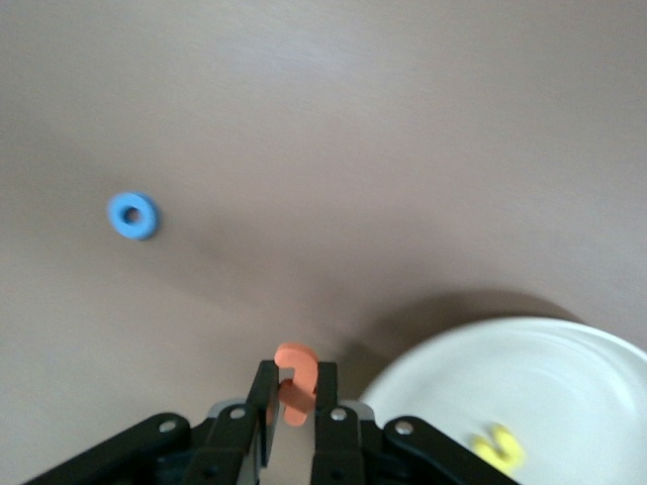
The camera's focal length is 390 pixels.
<question>How much distance lies between point (x=96, y=177) and point (x=587, y=15), point to point? Answer in cm. Tell me briefly.</question>
<answer>Just about 27 cm.</answer>
<question>More than 47 cm between the camera and point (x=75, y=71)?</question>
<answer>no</answer>
<question>What is the Euclidean distance between point (x=75, y=71) and point (x=302, y=338)? Answer in cm. Tell me briefly.</question>
<answer>Looks like 19 cm.</answer>
<question>Estimate depth: point (x=302, y=338). Answer in cm. Tell me briefly.</question>
<answer>24 cm or so.</answer>
<question>Tell me how far into the scene point (x=58, y=83) sits, measured from the camera. Answer in cm. Tell me briefly.</question>
<answer>About 21 cm.</answer>
